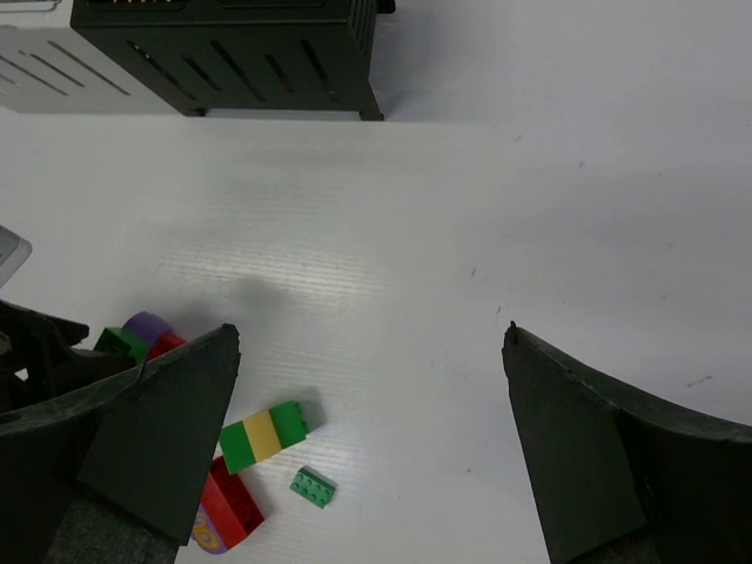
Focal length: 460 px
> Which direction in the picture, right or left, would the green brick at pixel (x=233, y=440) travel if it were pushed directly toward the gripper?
right
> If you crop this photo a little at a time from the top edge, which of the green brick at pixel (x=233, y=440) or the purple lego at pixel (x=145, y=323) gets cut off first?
the purple lego
